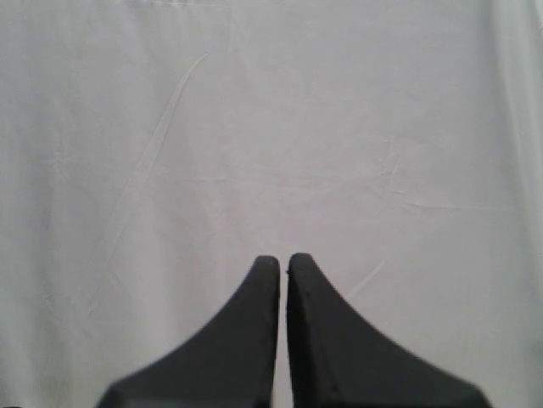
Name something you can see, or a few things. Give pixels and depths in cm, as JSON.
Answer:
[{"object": "creased white cloth", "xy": [271, 127], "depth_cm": 78.7}]

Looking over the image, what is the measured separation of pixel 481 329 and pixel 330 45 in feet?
1.878

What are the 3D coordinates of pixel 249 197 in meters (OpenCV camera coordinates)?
(-0.039, 0.018, 0.777)

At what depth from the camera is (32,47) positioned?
0.831 metres

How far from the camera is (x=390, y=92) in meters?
0.778

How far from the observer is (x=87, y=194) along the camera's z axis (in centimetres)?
79.8

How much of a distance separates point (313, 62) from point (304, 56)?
2.1 cm

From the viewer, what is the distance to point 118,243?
785 millimetres

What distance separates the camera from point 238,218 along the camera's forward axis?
2.540 ft

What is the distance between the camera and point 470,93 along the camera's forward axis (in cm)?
76.7

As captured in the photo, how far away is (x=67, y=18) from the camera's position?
83.3 cm

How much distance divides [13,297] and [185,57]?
1.810ft

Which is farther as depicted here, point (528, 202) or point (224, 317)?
point (528, 202)

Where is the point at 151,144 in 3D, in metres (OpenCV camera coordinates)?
(-0.228, -0.082, 0.800)

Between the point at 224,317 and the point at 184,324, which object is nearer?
the point at 224,317

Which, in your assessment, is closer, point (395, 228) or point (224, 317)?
point (224, 317)

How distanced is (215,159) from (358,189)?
0.895 feet

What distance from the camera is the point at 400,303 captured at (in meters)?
0.738
